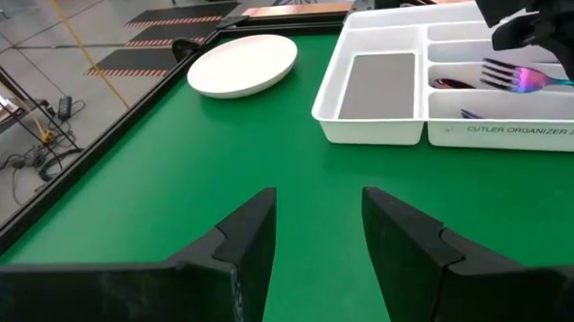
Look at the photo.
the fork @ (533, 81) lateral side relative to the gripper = right
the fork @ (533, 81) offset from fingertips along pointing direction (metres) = 0.210
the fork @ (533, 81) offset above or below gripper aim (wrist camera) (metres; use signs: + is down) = -0.017
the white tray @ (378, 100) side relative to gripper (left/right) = right
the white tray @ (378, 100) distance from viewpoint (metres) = 0.443
